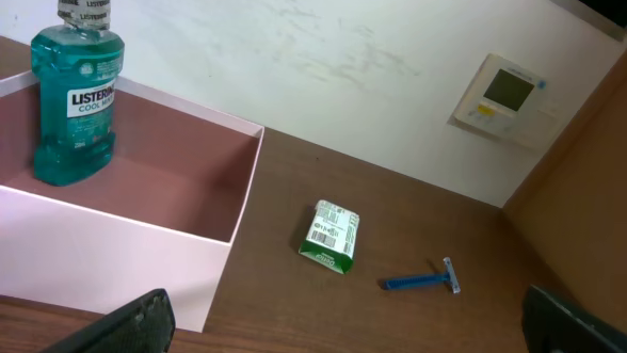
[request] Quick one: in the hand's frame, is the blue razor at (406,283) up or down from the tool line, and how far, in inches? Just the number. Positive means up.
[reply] -7.8
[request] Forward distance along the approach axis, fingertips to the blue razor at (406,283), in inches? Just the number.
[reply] 9.4
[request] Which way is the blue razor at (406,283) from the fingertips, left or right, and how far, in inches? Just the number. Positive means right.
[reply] 3.0
